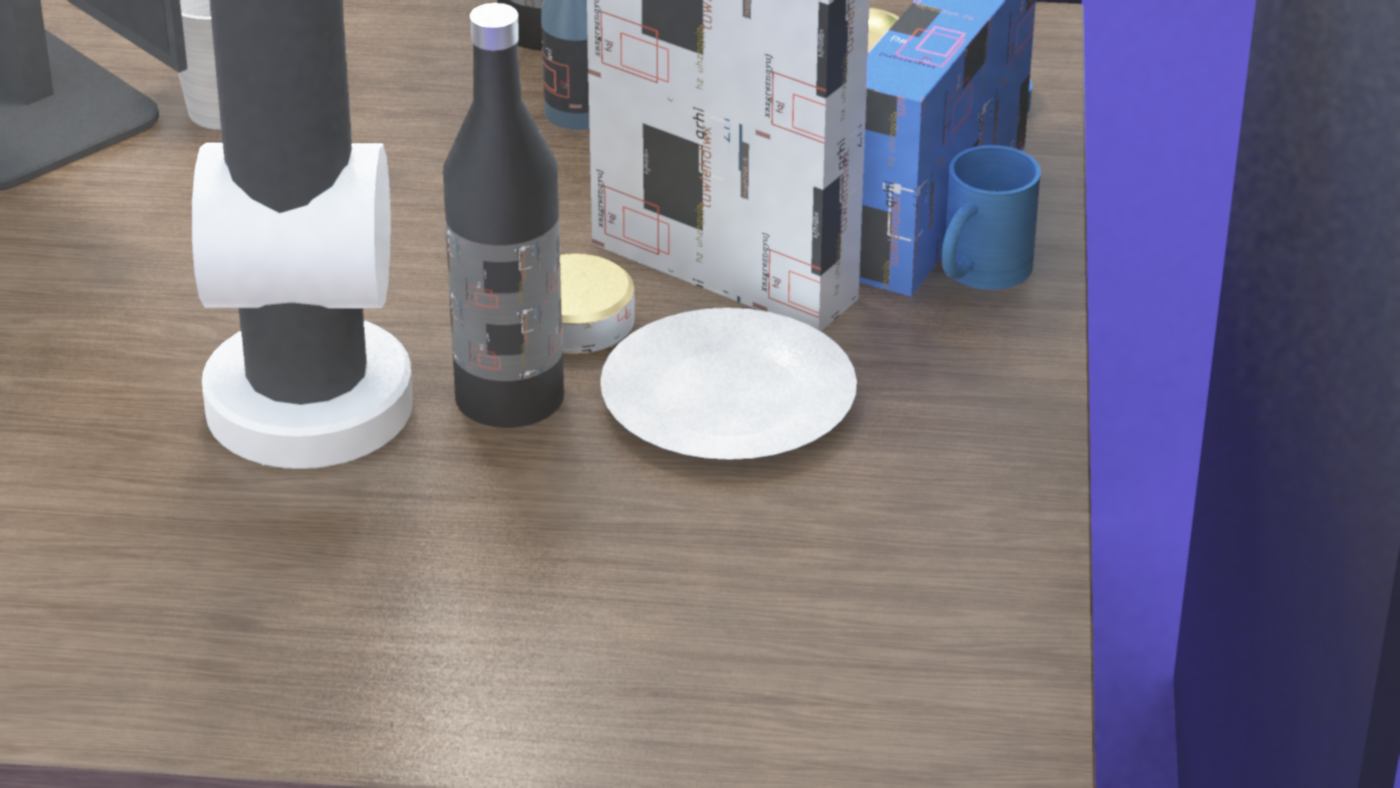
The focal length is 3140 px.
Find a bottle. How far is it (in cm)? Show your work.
Position in the image: (503, 243)
Endpoints: (445, 218), (558, 213)
Apparent size = sqrt((558 - 445)^2 + (218 - 213)^2) = 113 px
Real size: about 7.4 cm
Distance = focal length * real size / apparent size = 3140 * 7.4 / 113 = 205.6 cm
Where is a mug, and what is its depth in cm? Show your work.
Position in the image: (991, 217)
Endpoints: (985, 288), (997, 146)
Apparent size = sqrt((997 - 985)^2 + (288 - 146)^2) = 143 px
Real size: about 10.5 cm
Distance = focal length * real size / apparent size = 3140 * 10.5 / 143 = 230.6 cm
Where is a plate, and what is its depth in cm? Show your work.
Position in the image: (728, 383)
Endpoints: (601, 383), (855, 383)
Apparent size = 855 - 601 = 254 px
Real size: about 17.6 cm
Distance = focal length * real size / apparent size = 3140 * 17.6 / 254 = 217.6 cm
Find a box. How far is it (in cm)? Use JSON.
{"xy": [933, 116], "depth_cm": 221.5}
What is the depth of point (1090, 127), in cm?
389.6
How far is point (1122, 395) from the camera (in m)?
3.44
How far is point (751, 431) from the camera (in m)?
2.14
